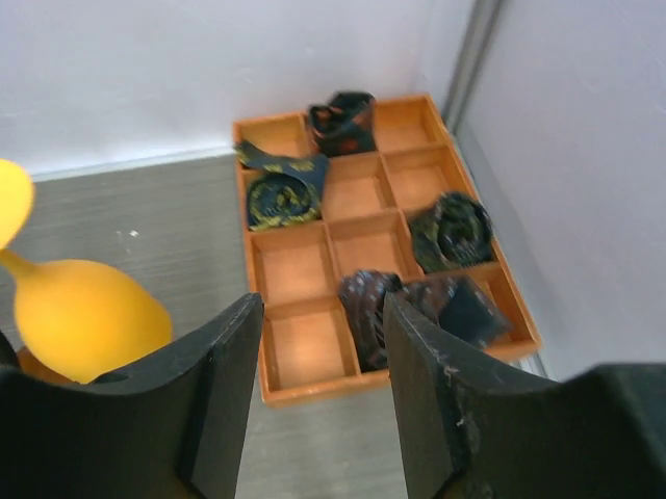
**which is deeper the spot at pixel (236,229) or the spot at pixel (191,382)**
The spot at pixel (236,229) is more distant.

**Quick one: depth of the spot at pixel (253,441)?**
15 in from the camera.

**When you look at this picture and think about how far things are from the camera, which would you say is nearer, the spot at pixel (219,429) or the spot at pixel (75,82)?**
I'd say the spot at pixel (219,429).

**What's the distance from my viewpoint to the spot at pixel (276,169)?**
About 17 in from the camera.

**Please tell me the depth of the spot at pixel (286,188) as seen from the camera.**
19 in or so.

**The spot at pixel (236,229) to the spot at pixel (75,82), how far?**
Roughly 10 in in a straight line.

